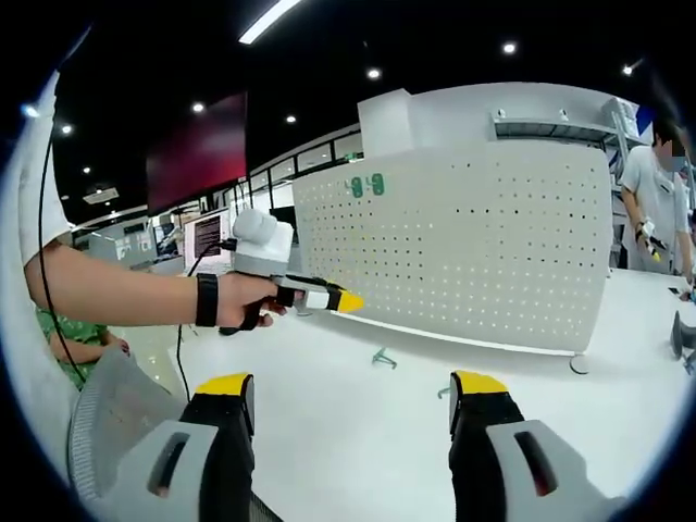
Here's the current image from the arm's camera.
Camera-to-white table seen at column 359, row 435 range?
9.5 inches.
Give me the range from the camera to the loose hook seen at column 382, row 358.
15.8 inches.
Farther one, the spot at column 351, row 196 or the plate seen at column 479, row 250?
The spot at column 351, row 196.
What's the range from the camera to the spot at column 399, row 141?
95.4 inches.
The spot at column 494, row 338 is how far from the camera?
14.3 inches.
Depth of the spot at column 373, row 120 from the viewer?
99.3 inches.
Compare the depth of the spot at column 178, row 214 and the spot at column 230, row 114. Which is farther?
The spot at column 178, row 214.
